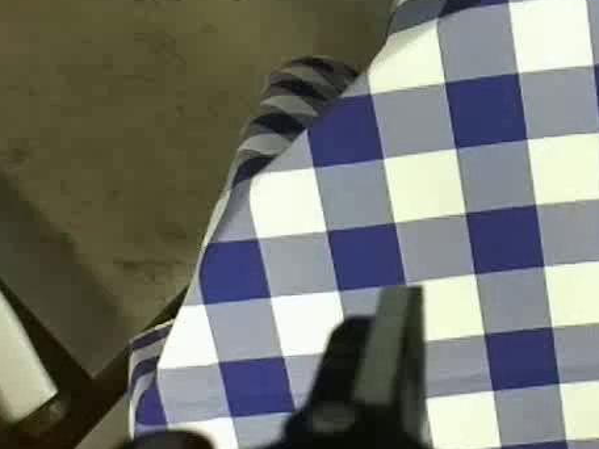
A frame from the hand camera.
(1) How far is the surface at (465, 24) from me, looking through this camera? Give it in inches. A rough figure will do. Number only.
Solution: 22
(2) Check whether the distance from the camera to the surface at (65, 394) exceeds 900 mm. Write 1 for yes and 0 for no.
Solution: 1
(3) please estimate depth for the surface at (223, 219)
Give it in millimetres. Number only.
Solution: 633
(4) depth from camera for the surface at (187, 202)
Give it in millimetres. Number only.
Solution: 1473
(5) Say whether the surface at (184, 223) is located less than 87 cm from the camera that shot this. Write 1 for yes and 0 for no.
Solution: 0
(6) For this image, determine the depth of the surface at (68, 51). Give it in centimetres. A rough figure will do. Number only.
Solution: 144
